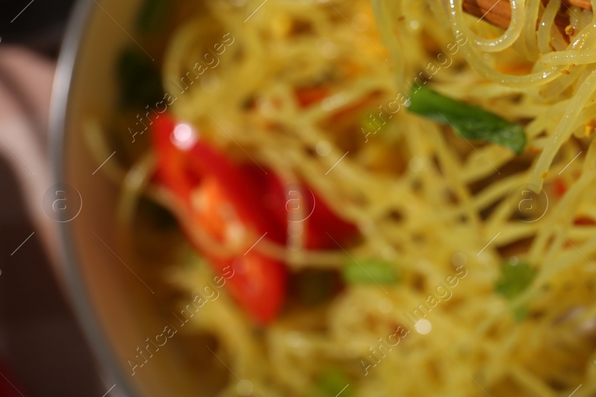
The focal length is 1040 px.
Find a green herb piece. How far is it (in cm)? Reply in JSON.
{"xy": [467, 119], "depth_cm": 16.1}
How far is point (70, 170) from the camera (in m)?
0.203
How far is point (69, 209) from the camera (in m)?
0.199
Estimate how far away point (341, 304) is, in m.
0.214
